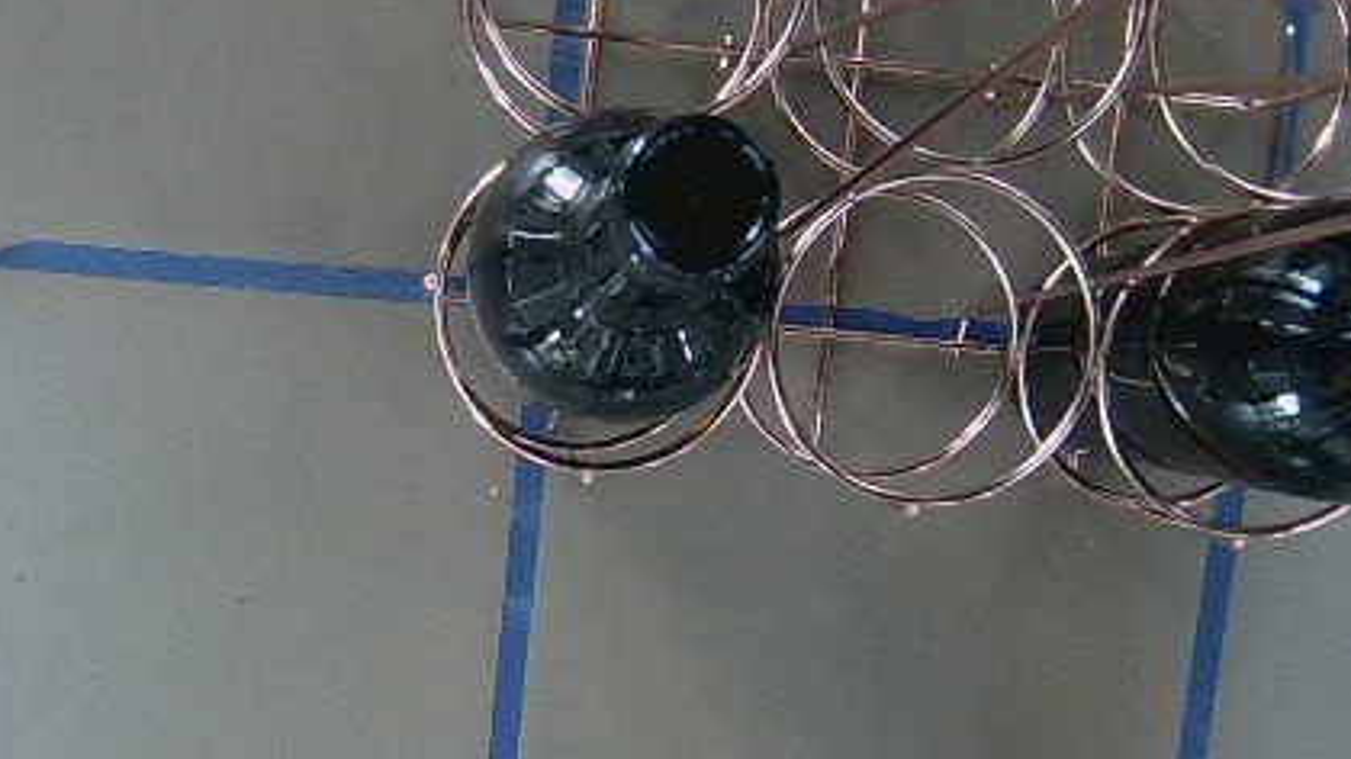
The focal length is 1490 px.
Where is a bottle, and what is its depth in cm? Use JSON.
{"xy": [622, 236], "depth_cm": 24.7}
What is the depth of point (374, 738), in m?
0.51
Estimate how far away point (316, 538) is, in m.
0.50
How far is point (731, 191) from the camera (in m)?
0.24
